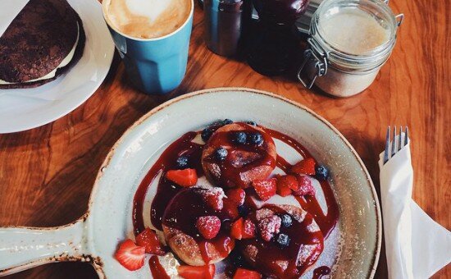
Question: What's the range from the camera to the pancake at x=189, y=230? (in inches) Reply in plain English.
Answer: From the lens, the pancake at x=189, y=230 is about 24.6 in away.

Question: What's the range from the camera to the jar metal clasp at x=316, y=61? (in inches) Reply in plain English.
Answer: From the lens, the jar metal clasp at x=316, y=61 is about 27.8 in away.

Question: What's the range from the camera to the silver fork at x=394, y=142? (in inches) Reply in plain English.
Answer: From the lens, the silver fork at x=394, y=142 is about 27.0 in away.

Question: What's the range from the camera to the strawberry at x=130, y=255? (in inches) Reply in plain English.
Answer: From the lens, the strawberry at x=130, y=255 is about 24.3 in away.

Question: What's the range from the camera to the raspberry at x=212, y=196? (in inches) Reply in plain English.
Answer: From the lens, the raspberry at x=212, y=196 is about 25.0 in away.

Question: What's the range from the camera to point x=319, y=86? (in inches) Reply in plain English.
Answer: From the lens, point x=319, y=86 is about 28.9 in away.

